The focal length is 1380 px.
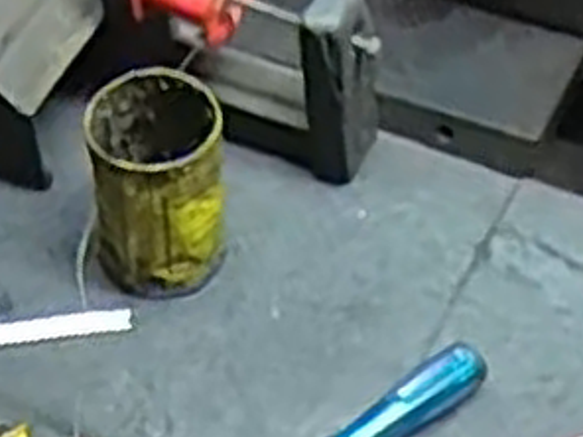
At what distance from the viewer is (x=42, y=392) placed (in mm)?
760

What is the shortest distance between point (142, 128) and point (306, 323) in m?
0.147

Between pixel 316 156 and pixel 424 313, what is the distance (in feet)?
0.370

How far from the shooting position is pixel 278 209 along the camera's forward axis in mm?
854

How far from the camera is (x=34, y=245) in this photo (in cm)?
83.3

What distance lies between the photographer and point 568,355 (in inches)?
31.36

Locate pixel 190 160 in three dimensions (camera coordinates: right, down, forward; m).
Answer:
(-0.054, -0.031, 0.741)

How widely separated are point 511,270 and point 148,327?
0.215m

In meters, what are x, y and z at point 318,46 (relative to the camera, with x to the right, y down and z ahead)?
(0.014, -0.095, 0.768)

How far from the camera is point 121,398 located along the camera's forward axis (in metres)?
0.755

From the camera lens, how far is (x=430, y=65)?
1.149 m

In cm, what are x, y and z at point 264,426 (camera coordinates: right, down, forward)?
(-1.5, 11.3, 75.3)

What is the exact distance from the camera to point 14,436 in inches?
28.58

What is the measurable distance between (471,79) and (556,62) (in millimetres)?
80

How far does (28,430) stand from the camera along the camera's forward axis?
72.5 centimetres

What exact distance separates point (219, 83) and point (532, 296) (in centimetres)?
22.3

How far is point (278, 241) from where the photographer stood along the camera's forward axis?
0.837 metres

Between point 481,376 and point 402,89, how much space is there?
38.8 cm
